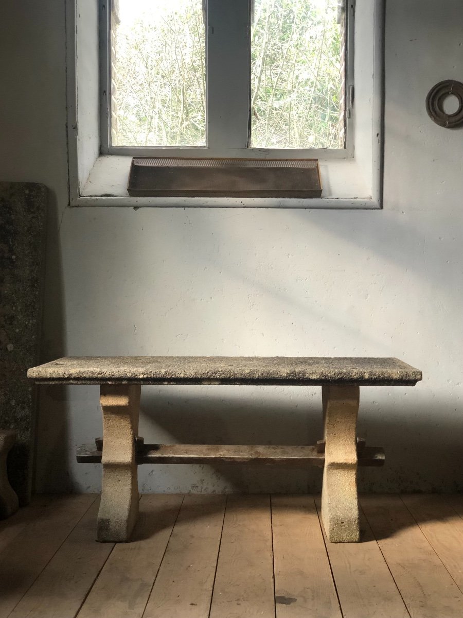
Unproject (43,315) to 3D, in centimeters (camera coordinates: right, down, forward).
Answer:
(-93, 3, 266)

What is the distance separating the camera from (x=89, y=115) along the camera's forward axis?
9.11 ft

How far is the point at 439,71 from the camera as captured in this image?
2607 millimetres

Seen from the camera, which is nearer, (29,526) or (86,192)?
(29,526)

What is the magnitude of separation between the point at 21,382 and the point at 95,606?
1.23 meters

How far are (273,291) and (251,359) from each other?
475 millimetres

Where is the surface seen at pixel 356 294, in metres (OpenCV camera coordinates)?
(0.61, -0.07, 2.63)

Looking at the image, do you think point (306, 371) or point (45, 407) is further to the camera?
point (45, 407)

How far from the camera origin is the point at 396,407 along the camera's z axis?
2.64m

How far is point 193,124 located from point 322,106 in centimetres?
71

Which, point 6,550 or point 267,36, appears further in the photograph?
point 267,36

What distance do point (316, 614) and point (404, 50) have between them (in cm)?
246

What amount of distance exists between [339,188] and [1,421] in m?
1.99

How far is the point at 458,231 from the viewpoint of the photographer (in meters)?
2.62

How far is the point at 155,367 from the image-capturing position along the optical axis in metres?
2.01

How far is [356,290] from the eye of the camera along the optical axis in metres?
2.63

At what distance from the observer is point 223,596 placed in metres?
1.66

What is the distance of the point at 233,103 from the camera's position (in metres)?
2.80

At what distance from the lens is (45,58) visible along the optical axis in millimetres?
2623

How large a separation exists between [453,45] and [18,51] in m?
2.12

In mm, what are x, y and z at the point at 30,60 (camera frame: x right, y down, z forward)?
(-983, -1212, 2621)
